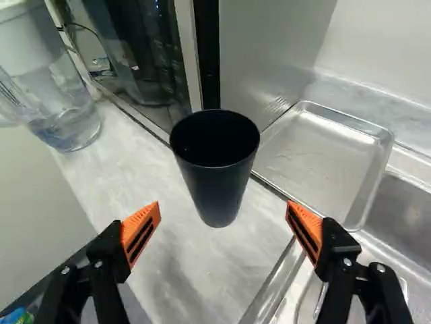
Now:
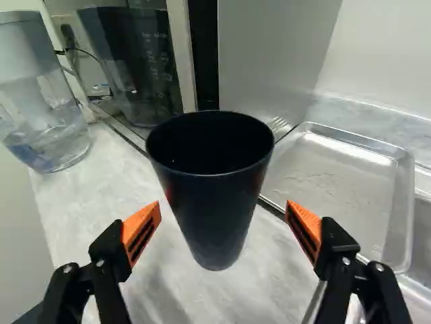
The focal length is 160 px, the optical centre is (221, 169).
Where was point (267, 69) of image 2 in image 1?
[263, 62]
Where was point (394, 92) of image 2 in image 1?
[388, 74]
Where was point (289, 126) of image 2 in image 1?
[288, 105]
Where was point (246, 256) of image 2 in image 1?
[240, 219]
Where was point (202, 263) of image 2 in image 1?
[207, 222]
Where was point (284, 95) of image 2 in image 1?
[280, 80]
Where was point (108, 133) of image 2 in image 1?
[115, 112]
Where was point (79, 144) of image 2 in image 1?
[91, 124]
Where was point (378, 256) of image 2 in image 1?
[342, 220]
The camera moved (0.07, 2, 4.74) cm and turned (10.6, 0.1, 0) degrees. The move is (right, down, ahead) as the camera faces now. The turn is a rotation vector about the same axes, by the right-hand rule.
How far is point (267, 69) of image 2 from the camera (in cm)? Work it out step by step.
Same point in image 1: (263, 62)
Lens distortion: small
Without the rotation = (263, 62) rotated by (-10.6, -0.1, 0) degrees = (259, 101)
Shift in y = 101 - 69 = 32 px
Pixels from centre = 101 - 169 = -68 px
Depth = (focal length * move down - pixels from centre * move ahead) / shift = (160 * 2 - (-68) * 4.74) / 32 = (320 - (-322.32)) / 32 = 642.32 / 32 = 20.1 cm
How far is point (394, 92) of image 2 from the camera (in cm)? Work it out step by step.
Same point in image 1: (388, 74)
Lens distortion: too large to triangulate
Depth ≈ 33.8 cm
